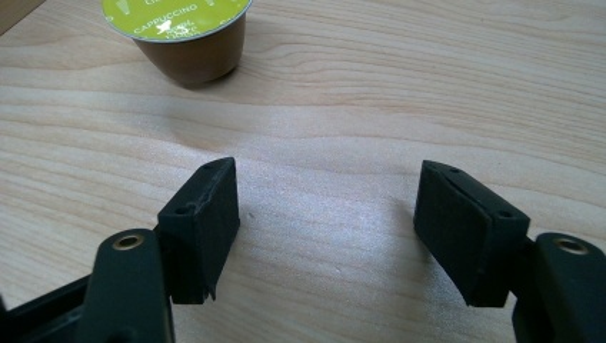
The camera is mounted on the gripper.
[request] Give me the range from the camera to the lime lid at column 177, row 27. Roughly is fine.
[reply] ~0.10 metres
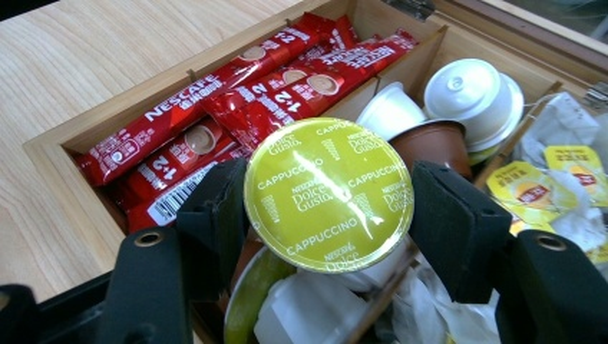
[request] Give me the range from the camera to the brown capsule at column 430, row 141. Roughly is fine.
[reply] ~0.15 metres
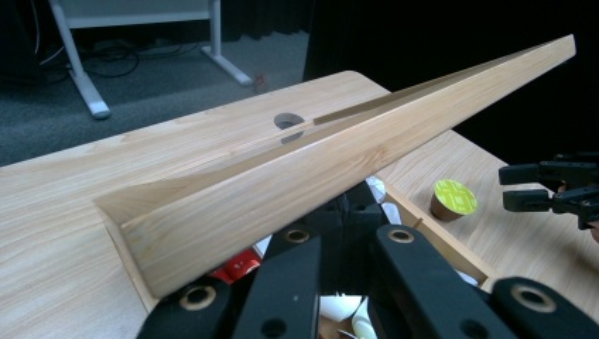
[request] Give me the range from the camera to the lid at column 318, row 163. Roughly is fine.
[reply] ~0.07 metres
